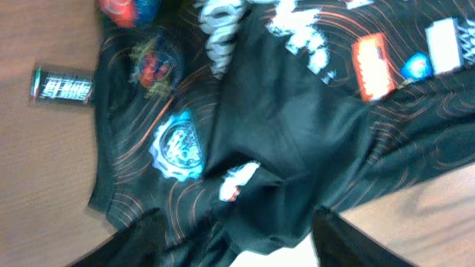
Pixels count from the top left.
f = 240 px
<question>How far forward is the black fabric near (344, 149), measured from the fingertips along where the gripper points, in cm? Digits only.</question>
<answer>11.1</answer>
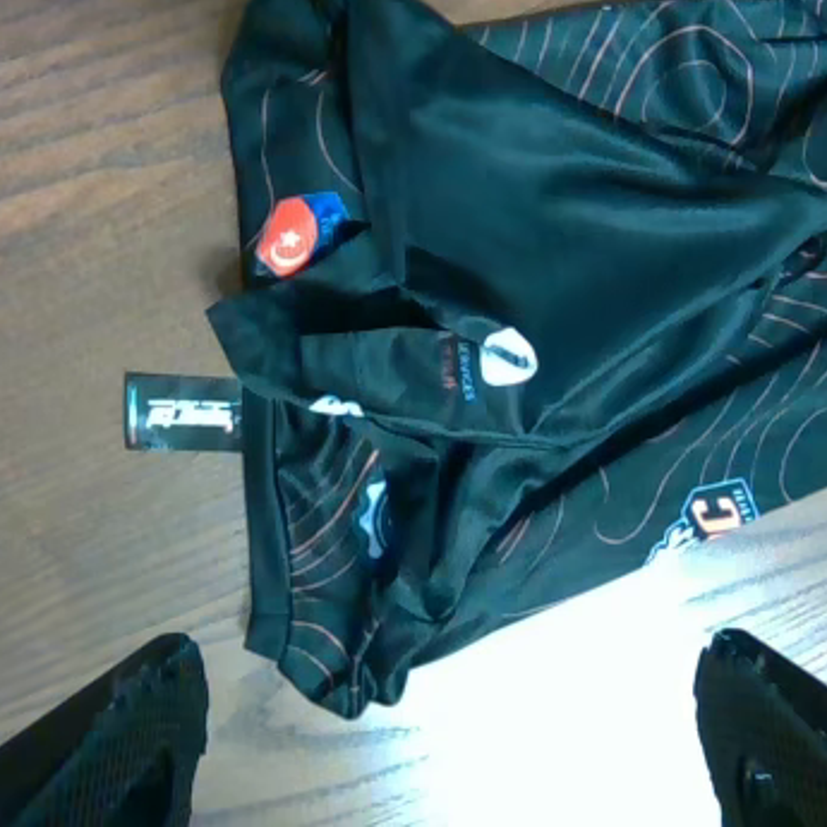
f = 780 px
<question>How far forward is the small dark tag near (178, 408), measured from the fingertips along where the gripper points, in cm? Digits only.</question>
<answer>20.8</answer>
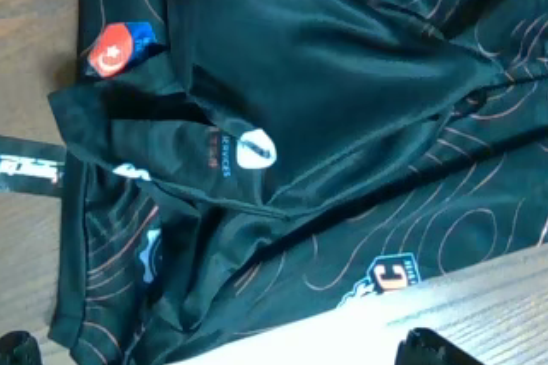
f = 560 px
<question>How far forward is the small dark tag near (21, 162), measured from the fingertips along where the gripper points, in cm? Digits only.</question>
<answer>21.0</answer>
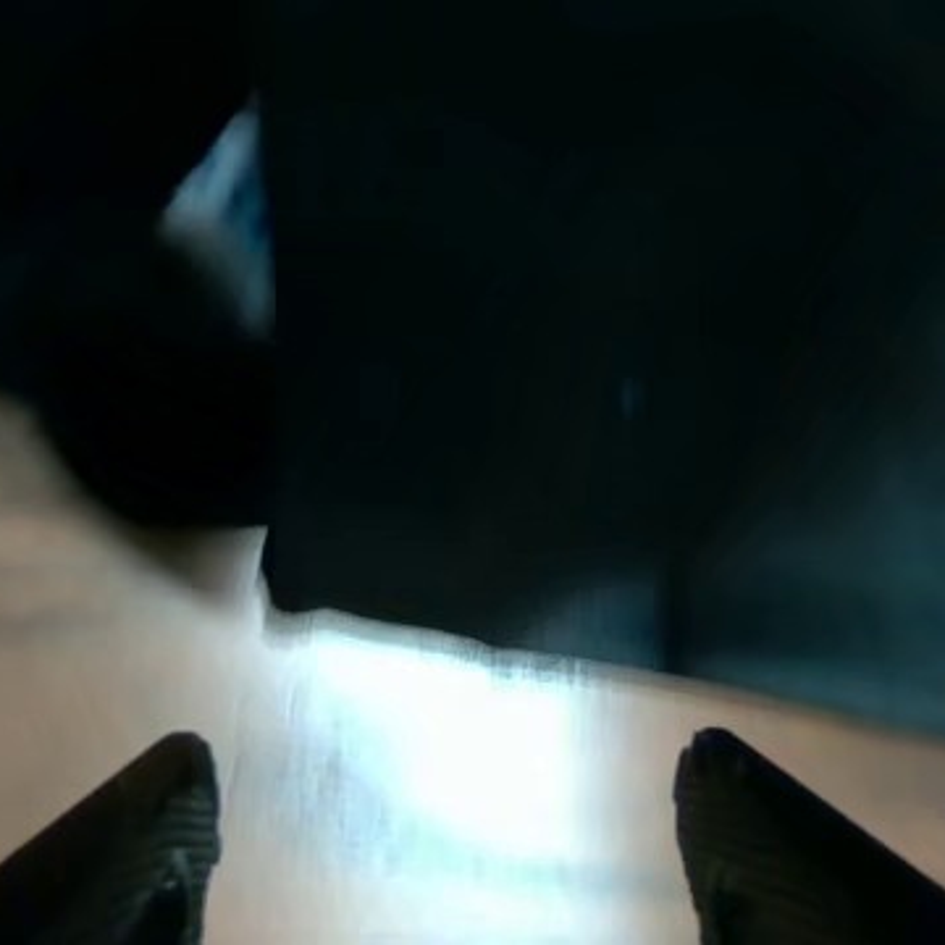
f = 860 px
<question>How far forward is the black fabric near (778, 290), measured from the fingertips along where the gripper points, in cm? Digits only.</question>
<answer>2.6</answer>
